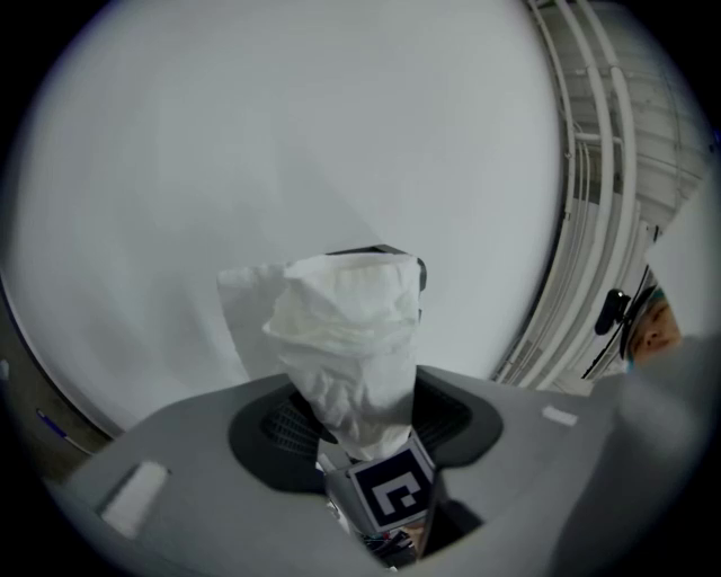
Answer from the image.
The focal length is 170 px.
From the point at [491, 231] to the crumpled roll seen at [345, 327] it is 46.1 cm.
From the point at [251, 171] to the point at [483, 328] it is 79.8 cm.
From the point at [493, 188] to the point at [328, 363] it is 46.4 cm.
